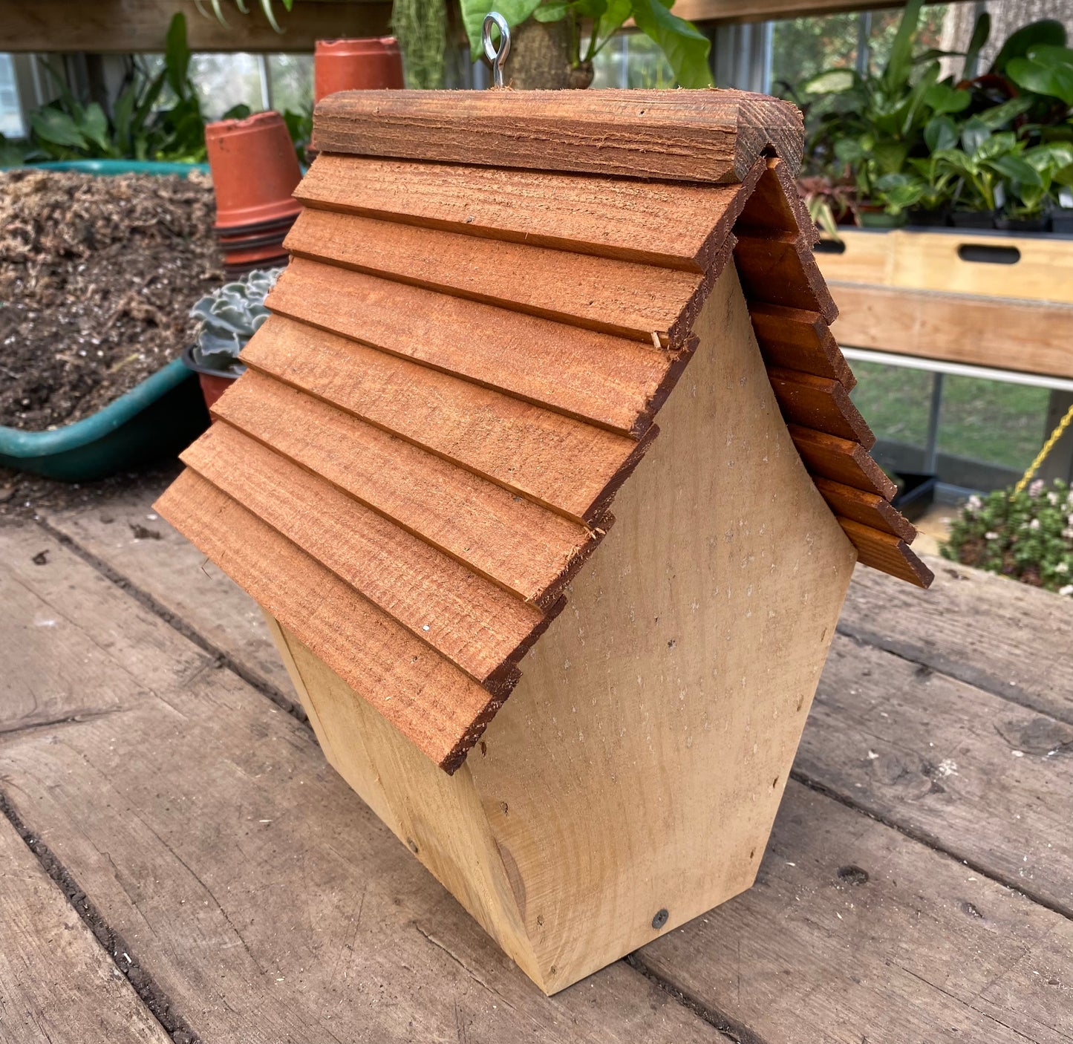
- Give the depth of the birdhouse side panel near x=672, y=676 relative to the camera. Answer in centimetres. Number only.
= 54.1
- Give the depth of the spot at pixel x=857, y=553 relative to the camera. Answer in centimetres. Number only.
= 57.6
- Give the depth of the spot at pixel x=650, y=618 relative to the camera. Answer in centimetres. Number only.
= 52.4
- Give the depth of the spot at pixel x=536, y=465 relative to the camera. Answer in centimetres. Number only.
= 47.4
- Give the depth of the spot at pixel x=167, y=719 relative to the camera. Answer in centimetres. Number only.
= 71.7
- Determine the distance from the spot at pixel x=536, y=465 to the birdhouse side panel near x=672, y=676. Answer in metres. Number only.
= 0.105
